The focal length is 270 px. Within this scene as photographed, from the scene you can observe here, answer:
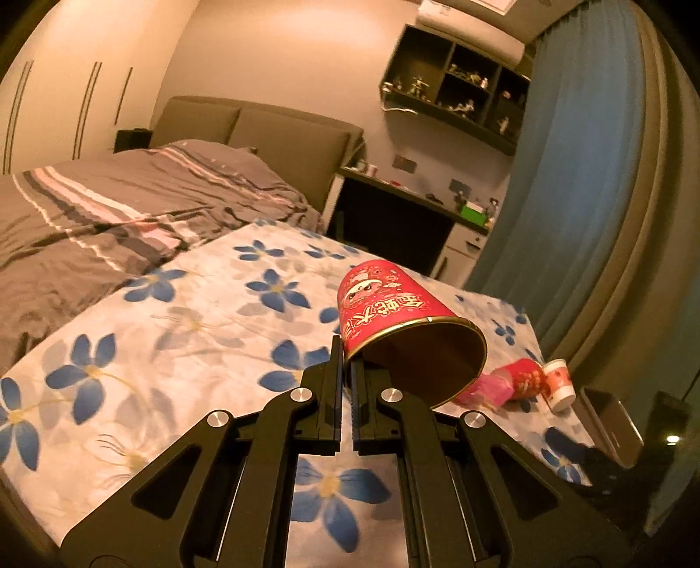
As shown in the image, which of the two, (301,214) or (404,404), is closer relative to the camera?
(404,404)

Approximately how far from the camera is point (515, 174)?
1175 millimetres

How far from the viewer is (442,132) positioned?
1673 mm

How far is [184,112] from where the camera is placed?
160.8 cm

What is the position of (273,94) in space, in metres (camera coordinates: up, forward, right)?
(1.461, 1.684, -0.578)

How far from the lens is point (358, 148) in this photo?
1737 mm

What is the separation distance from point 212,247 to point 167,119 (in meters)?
2.201

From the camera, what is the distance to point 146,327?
232 mm

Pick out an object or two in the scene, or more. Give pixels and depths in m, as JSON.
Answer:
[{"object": "flowered tablecloth", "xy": [175, 332], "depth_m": 0.246}, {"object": "red paper cup", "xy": [394, 314], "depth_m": 0.112}]

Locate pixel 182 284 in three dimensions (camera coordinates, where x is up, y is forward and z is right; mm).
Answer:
(-8, 323, -228)

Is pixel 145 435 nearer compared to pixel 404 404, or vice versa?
pixel 404 404

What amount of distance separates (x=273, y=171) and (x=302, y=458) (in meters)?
1.744

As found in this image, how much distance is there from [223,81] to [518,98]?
2.375 m

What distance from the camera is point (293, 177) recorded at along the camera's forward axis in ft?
5.345

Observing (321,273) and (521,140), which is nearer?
(321,273)

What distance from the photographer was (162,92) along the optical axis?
1.705m

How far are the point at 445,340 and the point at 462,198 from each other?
6.404 ft

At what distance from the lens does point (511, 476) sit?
0.154 feet
